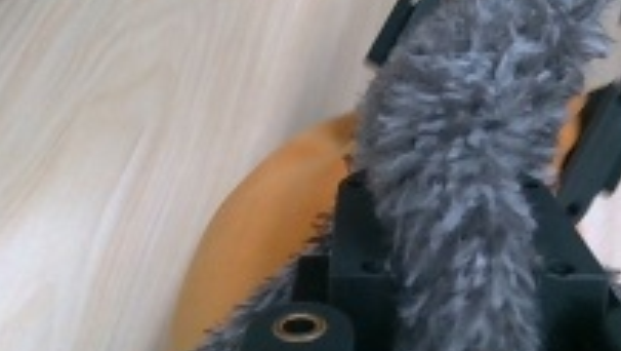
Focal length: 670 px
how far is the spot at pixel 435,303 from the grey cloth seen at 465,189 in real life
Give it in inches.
It comes to 0.6 inches.

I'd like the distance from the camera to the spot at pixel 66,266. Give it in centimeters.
The spot at pixel 66,266 sits about 24.8 centimeters away.

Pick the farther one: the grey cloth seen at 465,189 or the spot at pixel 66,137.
the spot at pixel 66,137

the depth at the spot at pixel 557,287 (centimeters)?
It's about 7.5 centimeters away.

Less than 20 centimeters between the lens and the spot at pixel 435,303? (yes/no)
Yes.

